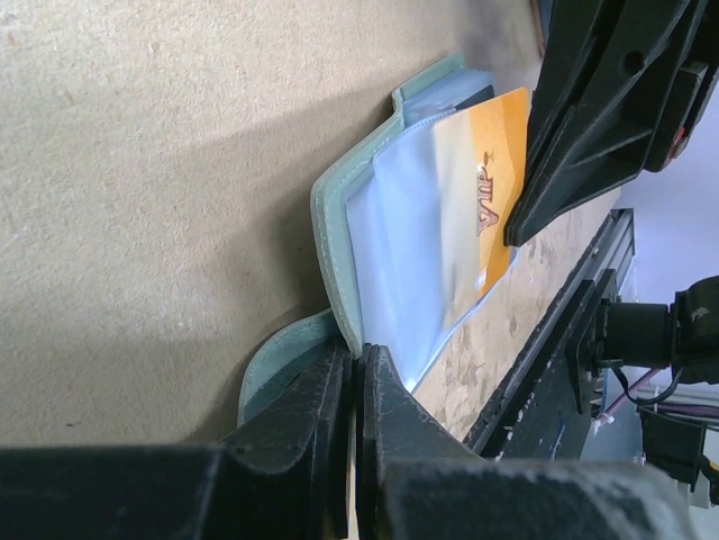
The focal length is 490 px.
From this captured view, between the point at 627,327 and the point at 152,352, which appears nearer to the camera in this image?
the point at 152,352

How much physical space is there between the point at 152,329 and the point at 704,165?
73.1cm

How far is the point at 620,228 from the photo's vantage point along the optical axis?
2.080ft

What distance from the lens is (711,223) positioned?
63.7 cm

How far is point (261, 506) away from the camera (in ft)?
0.145

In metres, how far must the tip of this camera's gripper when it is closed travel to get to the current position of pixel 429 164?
0.064

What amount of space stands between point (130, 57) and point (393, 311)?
9.7 cm

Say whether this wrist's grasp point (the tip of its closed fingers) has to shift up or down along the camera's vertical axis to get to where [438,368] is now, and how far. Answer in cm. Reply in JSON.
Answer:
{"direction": "down", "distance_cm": 2.1}

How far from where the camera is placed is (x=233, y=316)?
0.132 m

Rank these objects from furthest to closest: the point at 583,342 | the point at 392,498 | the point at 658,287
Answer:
the point at 658,287 > the point at 583,342 > the point at 392,498

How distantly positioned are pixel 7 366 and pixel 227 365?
1.96 inches

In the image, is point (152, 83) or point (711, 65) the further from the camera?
point (711, 65)

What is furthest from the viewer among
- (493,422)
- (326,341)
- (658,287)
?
(658,287)

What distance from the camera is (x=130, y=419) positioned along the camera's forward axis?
11.0cm

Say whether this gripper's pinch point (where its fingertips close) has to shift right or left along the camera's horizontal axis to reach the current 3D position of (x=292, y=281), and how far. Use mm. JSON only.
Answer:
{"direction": "left", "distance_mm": 20}

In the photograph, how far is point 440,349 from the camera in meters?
0.192

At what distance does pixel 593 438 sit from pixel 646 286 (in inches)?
13.50

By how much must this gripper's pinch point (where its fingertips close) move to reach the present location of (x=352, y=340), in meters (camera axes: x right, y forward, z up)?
(-0.002, -0.011, 0.005)

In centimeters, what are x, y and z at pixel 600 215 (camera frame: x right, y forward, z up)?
(27.3, 53.5, 6.2)

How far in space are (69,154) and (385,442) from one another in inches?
3.28

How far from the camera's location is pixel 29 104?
0.308 ft

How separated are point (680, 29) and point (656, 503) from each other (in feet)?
0.688

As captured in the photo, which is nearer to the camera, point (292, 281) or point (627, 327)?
point (292, 281)

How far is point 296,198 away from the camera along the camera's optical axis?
0.151m

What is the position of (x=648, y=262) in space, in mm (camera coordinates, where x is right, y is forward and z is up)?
(435, 704, 11)

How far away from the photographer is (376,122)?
0.604 ft

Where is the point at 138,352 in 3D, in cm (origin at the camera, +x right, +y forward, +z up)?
(-5.0, 11.1, -1.9)
